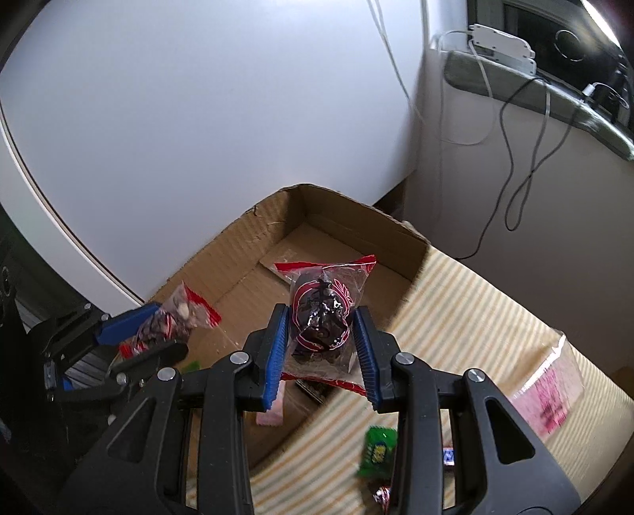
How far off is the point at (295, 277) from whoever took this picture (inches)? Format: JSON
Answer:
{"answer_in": 5.0}
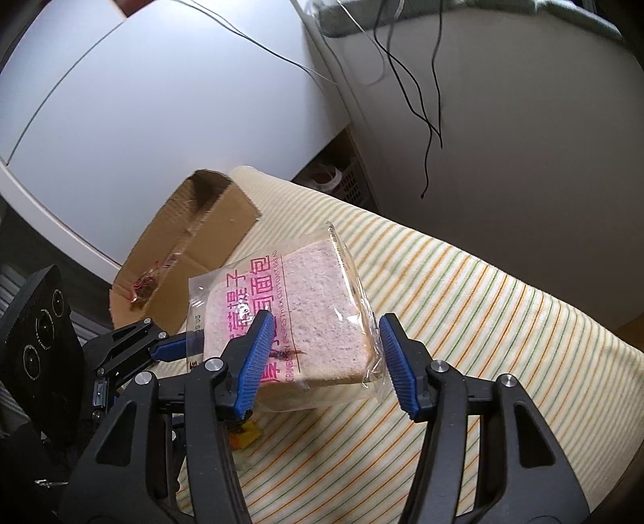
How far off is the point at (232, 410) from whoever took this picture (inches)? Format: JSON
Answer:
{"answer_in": 2.4}
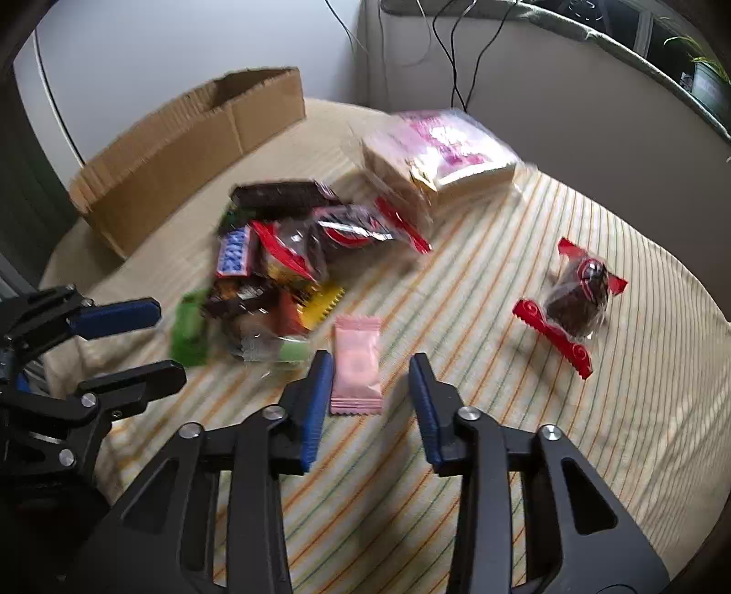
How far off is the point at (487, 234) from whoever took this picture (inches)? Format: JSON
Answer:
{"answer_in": 6.9}
